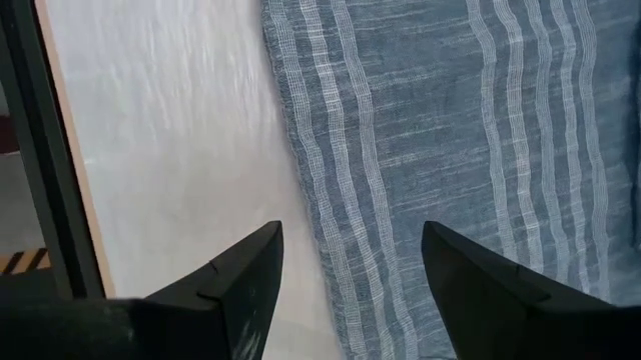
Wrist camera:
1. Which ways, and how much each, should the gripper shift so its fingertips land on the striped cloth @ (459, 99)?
Approximately 0.063 meters to the right, 0.036 meters up and 0.085 meters forward.
